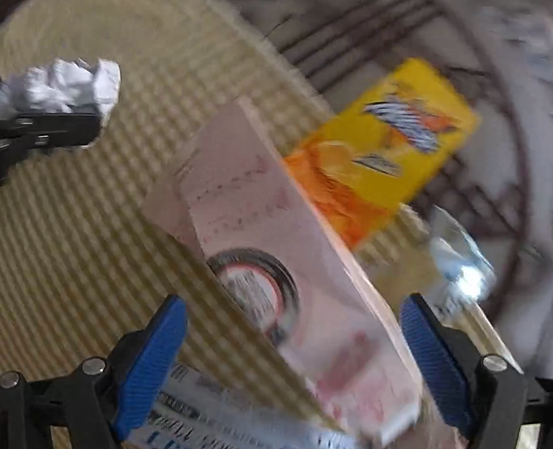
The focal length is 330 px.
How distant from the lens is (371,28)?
0.718ft

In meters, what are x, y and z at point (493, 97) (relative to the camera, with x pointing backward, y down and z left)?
(-0.213, -0.104, -0.178)

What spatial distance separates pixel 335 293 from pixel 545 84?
31.0 centimetres

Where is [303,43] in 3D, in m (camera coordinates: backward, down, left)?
(-0.213, -0.131, -0.019)

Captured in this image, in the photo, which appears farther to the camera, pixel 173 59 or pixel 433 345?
pixel 173 59

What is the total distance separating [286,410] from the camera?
0.564 ft

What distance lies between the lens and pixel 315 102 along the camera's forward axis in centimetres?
20.4

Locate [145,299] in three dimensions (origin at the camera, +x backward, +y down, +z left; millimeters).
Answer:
(-180, 45, 78)

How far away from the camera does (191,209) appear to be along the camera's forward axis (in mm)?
134

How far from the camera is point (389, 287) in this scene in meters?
0.16

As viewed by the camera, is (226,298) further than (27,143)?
Yes

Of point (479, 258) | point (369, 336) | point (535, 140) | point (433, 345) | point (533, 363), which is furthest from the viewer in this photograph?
point (535, 140)

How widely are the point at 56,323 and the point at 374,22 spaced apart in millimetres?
324

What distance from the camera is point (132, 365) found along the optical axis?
0.07 metres

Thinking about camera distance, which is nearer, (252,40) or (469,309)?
(469,309)

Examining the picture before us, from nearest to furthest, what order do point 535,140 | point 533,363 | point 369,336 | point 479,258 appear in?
point 369,336
point 479,258
point 533,363
point 535,140

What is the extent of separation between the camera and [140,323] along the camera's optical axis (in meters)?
0.18

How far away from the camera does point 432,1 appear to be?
230mm

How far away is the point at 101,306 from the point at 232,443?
112mm

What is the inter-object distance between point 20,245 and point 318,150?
21.2 cm

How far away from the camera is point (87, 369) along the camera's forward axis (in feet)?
0.23

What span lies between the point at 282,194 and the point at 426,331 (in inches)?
2.92

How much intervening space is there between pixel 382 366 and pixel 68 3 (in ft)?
1.25
